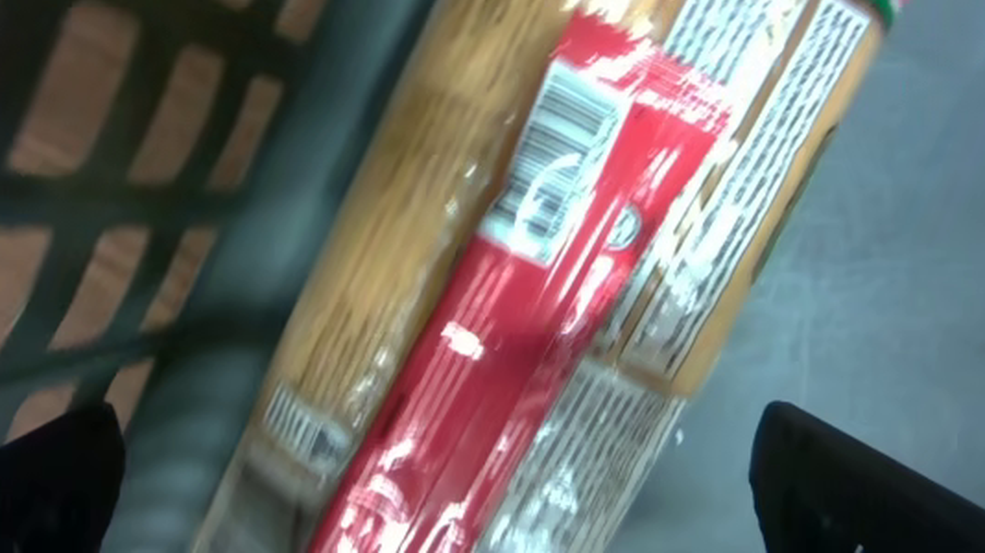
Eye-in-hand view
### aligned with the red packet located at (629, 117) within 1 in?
No

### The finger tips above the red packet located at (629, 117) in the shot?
No

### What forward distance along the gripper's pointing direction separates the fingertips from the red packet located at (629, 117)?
29 mm

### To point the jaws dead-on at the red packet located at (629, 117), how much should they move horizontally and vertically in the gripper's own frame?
Right 35 mm, up 44 mm

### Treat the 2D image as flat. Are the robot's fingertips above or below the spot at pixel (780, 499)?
Above

